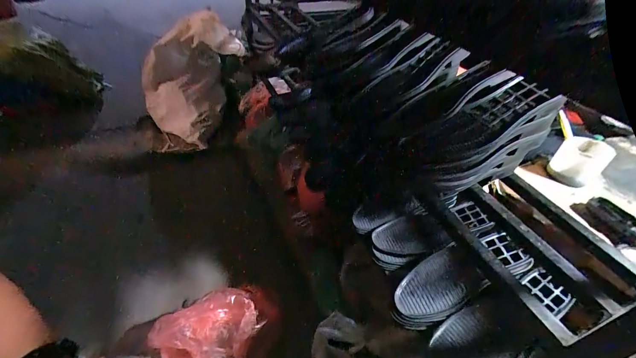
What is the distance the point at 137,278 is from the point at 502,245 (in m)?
0.929

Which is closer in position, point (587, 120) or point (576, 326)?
point (576, 326)

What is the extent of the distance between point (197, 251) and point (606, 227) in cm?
95.7

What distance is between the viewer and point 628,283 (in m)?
0.437

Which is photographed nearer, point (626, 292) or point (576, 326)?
point (626, 292)

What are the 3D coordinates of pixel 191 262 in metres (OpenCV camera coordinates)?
(-0.376, 0.249, 0.868)

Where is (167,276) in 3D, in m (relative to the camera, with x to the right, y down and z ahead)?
(-0.441, 0.286, 0.856)

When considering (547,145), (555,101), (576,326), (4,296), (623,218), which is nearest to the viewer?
(4,296)

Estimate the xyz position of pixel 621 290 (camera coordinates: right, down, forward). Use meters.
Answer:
(0.458, 0.168, 0.441)

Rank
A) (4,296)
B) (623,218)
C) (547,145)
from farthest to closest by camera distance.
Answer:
(547,145)
(623,218)
(4,296)

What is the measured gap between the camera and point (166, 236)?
0.851 metres

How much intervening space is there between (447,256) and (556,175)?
339mm

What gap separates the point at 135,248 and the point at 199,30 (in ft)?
2.536

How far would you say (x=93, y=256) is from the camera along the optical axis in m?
0.805

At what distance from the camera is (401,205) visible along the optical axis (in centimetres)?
64.4

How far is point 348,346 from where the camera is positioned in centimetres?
67.0

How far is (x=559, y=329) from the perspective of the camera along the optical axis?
31.2 cm

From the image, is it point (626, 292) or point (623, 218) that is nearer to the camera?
point (626, 292)

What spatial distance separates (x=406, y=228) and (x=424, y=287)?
13.1 cm

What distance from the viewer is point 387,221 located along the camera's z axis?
65.8 cm

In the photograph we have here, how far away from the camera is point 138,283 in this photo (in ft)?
2.746

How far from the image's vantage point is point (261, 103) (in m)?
1.262

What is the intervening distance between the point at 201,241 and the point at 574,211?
90.9 centimetres
